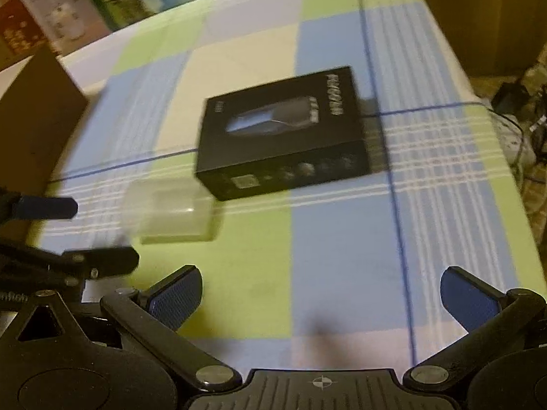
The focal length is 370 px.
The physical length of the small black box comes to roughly 12.3 centimeters.
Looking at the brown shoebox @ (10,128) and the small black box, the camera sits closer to the small black box.
